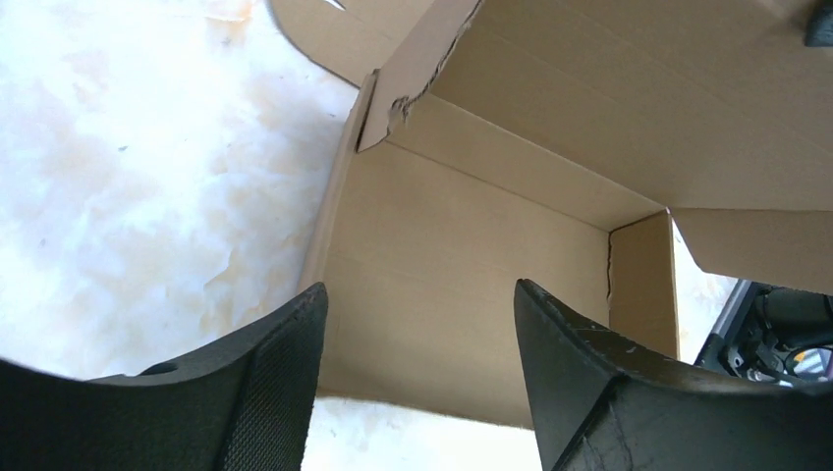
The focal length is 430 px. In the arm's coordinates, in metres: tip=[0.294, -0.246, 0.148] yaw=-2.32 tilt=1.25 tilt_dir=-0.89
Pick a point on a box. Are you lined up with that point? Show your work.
Box: at (597, 112)
Where the gripper would land if lowered vertically: (338, 335)
Offset right in the image ≈ 0.102 m
Offset up in the image ≈ 0.107 m
Image right, in the arm's axes = (cos(yaw), sin(yaw)) = (cos(-2.32), sin(-2.32)) = (-0.681, -0.732)
Image up, in the arm's axes = (-sin(yaw), cos(yaw)) = (0.732, -0.681)
Move = offset right * image right + offset up * image up = 0.102 * (-0.681, -0.732) + 0.107 * (0.732, -0.681) = (0.009, -0.148) m
Goal = tip + move = (0.294, -0.246) + (0.009, -0.148) = (0.303, -0.394) m
Distance to move = sqrt(0.009^2 + (-0.148)^2) = 0.148 m
Lined up (within 0.02 m)? 0.148 >= 0.02, so no
